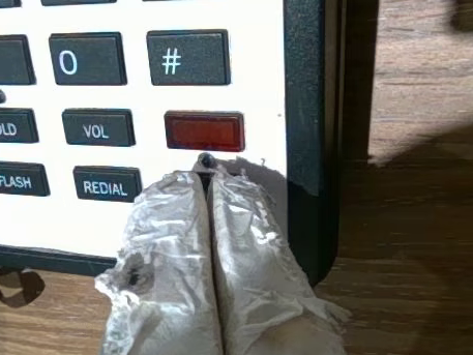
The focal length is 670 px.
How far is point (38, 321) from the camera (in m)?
0.200
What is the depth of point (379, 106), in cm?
13.9
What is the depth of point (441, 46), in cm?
12.9
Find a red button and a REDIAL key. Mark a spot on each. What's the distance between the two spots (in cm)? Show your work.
Red button: at (203, 130), depth ≈ 11.9 cm
REDIAL key: at (106, 188), depth ≈ 13.4 cm
Difference across the image ≈ 2.1 cm
Depth difference = 13.4 − 11.9 = 1.5 cm
Distance = √(difference across the image² + depth difference²) = √(2.1² + 1.5²) = 2.6 cm
